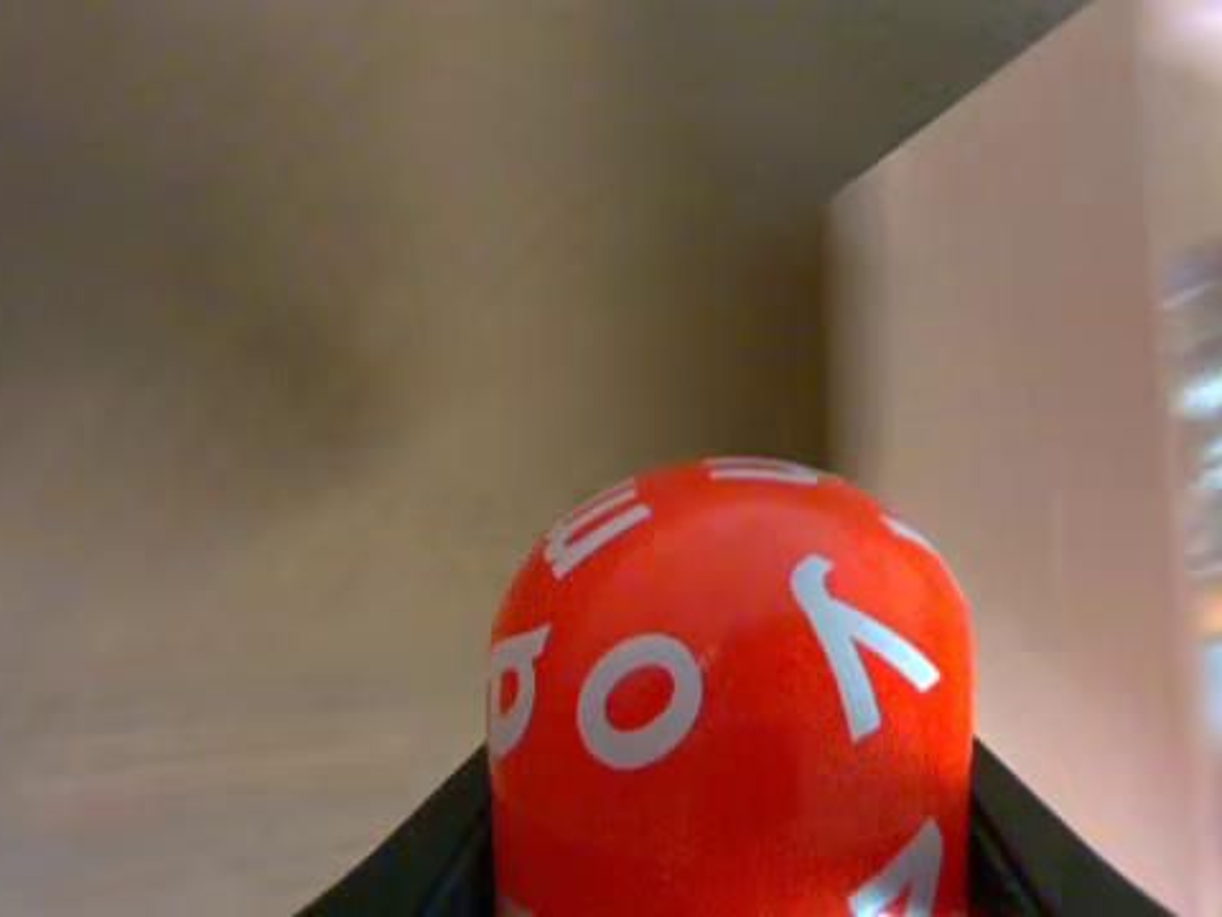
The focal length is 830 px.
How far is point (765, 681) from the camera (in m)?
0.067
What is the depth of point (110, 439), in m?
0.157
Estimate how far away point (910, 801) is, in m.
0.068
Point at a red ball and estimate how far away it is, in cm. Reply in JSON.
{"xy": [731, 658], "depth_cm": 6.7}
